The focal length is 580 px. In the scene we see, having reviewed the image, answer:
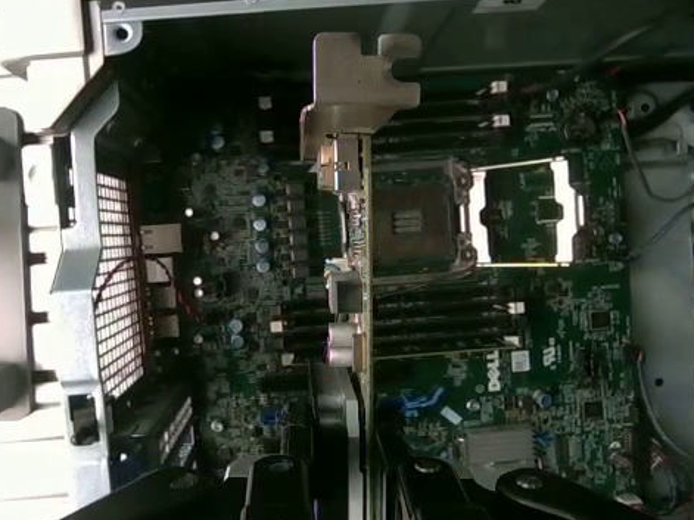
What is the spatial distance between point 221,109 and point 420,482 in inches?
11.91

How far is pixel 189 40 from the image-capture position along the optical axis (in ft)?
0.90

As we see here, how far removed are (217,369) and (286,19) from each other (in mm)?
217

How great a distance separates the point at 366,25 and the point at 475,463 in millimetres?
273

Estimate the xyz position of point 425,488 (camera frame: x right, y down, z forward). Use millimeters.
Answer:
(13, 40, 102)

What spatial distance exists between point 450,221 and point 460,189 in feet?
0.07

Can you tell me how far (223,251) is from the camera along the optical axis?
36.4 cm

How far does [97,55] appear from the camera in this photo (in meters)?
0.21

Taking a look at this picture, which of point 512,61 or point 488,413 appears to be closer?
point 512,61

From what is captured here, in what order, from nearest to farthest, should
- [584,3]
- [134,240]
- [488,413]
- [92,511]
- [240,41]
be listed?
1. [92,511]
2. [584,3]
3. [240,41]
4. [134,240]
5. [488,413]

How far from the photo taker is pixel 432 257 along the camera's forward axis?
1.224ft

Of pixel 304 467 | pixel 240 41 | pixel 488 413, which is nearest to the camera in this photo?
pixel 304 467

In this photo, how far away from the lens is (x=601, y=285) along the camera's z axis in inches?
15.16

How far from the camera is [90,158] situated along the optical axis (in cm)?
22.5

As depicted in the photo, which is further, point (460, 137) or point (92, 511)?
point (460, 137)

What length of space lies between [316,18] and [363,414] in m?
0.18

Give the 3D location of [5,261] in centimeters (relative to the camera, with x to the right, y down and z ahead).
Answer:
(-22.5, 0.1, 36.6)

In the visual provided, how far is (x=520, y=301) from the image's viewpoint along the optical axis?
0.36 m

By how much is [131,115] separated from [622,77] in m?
0.32

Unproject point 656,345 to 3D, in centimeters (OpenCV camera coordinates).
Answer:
(21.0, 5.8, 40.7)

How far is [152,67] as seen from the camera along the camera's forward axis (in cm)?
27.1

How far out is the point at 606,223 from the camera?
0.38 m

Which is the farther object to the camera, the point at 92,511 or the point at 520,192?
the point at 520,192
